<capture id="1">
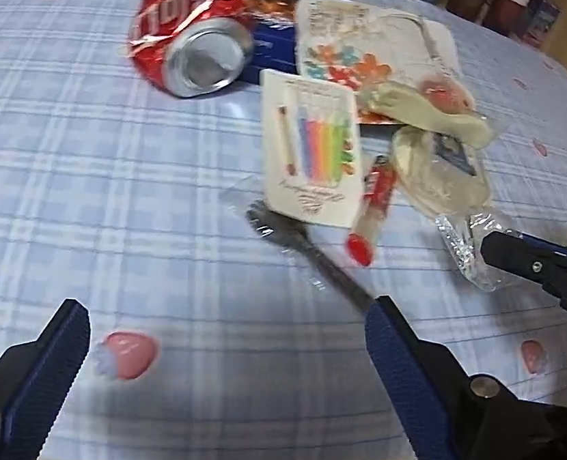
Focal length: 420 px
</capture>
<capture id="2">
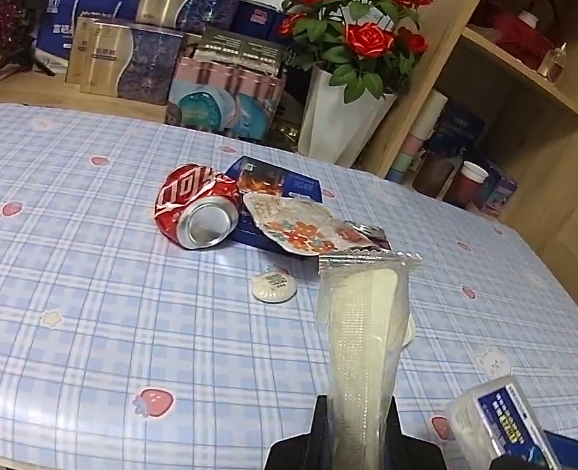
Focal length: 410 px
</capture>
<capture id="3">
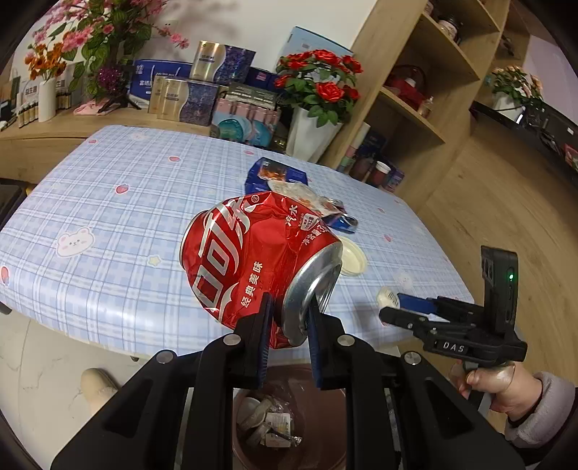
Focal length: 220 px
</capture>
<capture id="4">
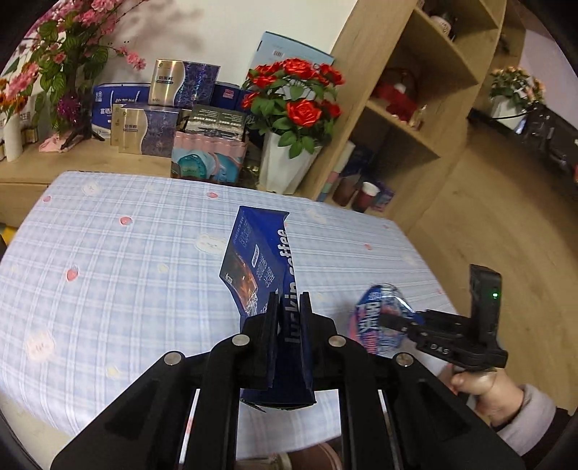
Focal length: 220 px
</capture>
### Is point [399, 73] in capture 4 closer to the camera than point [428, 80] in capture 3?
Yes.

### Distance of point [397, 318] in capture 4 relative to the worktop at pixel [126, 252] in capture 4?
42.1 centimetres.

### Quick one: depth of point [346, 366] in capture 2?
11.1 centimetres.

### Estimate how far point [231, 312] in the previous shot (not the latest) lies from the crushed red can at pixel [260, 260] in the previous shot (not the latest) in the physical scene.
3.8 centimetres.

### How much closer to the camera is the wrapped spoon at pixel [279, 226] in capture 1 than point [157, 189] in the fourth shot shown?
21.4 centimetres.

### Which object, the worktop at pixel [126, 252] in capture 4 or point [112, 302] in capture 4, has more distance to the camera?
The worktop at pixel [126, 252] in capture 4.

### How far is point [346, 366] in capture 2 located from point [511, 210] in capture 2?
100.8 centimetres.

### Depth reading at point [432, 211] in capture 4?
79.9 centimetres.

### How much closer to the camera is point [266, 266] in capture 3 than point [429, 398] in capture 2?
22.5 centimetres.

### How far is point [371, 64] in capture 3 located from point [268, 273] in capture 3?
82.0 centimetres.

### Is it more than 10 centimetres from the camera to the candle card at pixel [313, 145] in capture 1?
Yes.

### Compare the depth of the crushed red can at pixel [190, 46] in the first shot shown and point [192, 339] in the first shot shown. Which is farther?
The crushed red can at pixel [190, 46] in the first shot shown.

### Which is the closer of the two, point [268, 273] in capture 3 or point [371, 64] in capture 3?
Point [268, 273] in capture 3.

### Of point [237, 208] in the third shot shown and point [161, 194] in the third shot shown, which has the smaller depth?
Point [237, 208] in the third shot shown.

